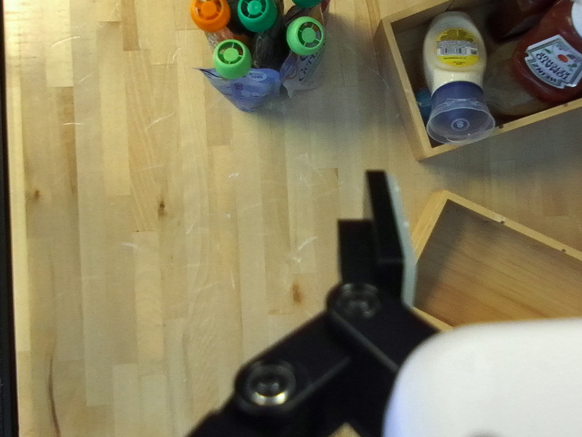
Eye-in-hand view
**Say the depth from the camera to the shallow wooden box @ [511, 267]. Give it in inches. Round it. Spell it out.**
twenty-five inches

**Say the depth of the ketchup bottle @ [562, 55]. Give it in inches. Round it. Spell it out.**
nineteen inches

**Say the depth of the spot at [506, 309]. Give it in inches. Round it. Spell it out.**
twenty-five inches

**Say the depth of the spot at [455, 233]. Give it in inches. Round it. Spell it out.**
twenty-five inches

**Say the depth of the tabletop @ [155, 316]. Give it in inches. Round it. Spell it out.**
twenty-five inches

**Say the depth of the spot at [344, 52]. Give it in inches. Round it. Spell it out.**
twenty-five inches

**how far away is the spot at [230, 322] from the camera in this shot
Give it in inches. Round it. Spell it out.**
twenty-five inches

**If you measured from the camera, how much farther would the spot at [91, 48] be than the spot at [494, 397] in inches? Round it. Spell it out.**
twenty-two inches

